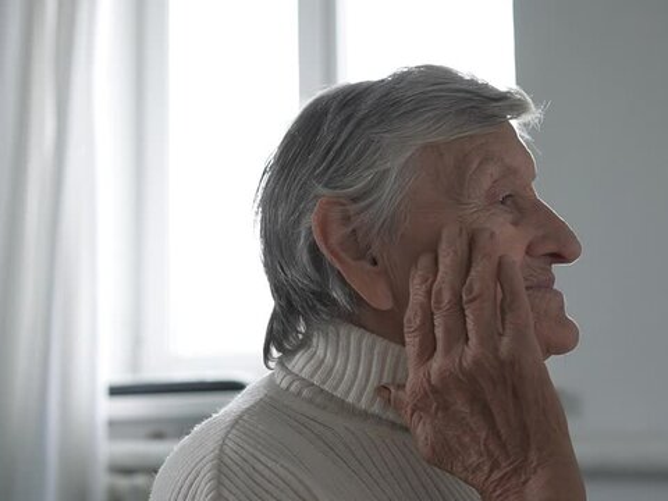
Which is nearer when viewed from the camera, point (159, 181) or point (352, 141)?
point (352, 141)

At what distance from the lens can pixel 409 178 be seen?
1086mm

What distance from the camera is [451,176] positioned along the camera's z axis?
3.61 ft

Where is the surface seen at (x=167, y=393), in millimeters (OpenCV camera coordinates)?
(-374, 321, 2340)

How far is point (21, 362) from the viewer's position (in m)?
2.36

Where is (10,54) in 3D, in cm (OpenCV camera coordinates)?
(-76, -46, 246)

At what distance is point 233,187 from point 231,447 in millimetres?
1795

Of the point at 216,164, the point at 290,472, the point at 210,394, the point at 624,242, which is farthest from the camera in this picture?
the point at 216,164

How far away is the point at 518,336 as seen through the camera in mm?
926

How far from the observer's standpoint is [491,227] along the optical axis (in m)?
1.09

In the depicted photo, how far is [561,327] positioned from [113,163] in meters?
1.83

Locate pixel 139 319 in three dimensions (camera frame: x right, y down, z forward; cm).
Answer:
(-51, 18, 274)

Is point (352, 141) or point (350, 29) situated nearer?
point (352, 141)

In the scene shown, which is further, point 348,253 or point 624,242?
point 624,242

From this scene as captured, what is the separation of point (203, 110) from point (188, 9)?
289 millimetres

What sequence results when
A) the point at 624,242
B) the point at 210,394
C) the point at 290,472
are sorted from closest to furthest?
the point at 290,472
the point at 624,242
the point at 210,394

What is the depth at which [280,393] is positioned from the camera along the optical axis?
1.10m

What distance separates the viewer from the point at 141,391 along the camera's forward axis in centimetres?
241

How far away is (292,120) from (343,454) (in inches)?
14.7

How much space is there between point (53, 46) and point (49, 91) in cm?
11

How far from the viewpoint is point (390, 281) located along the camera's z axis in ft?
3.60

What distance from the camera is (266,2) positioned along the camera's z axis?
8.95 feet

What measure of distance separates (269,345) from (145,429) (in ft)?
4.32
